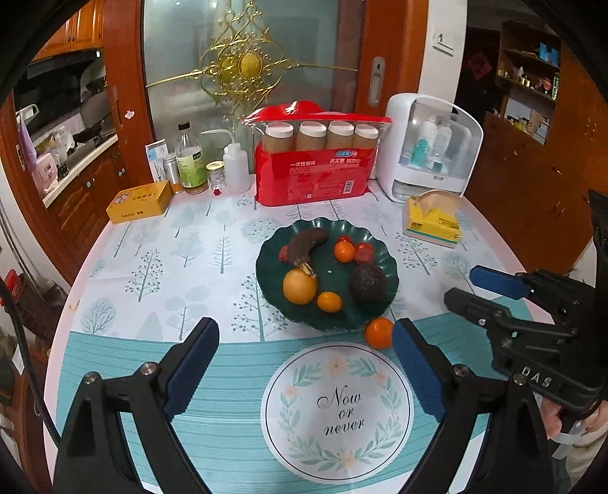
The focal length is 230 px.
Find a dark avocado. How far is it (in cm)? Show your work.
Pixel: (368, 280)
Opposite edges: (367, 265), (367, 303)
Size in pixels = 303 - 265 = 38 px
True size ≈ 5.6 cm
Depth = focal length · true size / size in pixels = 230 · 5.6 / 38 = 33.9 cm
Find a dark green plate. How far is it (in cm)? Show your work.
Pixel: (332, 273)
Opposite edges: (259, 251), (395, 295)
Size in pixels = √((395 - 259)² + (295 - 251)²) = 143 px
True size ≈ 23.9 cm
Depth = focal length · true size / size in pixels = 230 · 23.9 / 143 = 38.4 cm
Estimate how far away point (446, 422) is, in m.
0.05
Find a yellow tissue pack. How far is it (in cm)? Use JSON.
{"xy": [429, 213], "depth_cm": 45.3}
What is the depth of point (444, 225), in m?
0.44
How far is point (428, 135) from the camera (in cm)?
50.9
